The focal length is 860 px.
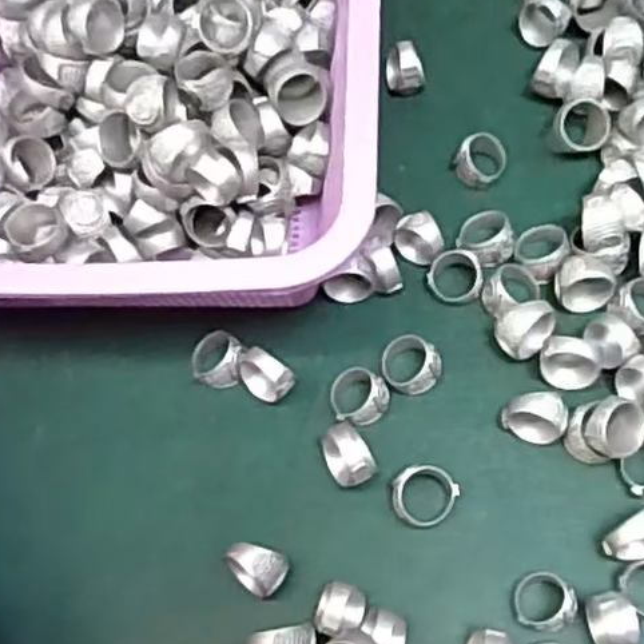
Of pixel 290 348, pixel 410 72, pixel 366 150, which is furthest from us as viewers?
pixel 410 72

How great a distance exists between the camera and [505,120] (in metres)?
0.454

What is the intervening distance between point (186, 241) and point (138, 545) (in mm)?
143

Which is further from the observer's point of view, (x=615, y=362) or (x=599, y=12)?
(x=599, y=12)

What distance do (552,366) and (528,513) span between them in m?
0.067

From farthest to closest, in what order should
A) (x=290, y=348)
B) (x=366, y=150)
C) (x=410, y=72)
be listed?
1. (x=410, y=72)
2. (x=290, y=348)
3. (x=366, y=150)

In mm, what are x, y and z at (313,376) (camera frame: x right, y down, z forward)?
(-4, 26, 397)

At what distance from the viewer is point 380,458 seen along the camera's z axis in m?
0.376

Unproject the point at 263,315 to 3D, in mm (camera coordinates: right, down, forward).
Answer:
(-27, -1, 412)

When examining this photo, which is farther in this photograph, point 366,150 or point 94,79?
point 94,79

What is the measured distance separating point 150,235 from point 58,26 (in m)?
0.097

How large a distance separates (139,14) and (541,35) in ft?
0.665

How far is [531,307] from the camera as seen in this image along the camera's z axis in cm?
38.0

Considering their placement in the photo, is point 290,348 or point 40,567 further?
point 290,348

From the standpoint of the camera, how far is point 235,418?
390 mm

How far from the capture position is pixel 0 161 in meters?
0.418

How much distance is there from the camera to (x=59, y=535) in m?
0.370

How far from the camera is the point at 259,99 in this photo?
16.62 inches

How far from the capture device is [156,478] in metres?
0.380

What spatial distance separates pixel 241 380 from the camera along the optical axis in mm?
395

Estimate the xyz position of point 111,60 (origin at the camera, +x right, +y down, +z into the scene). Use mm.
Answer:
(-95, -116, 421)

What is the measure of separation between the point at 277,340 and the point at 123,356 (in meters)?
0.072

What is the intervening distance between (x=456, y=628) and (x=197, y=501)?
0.409 feet
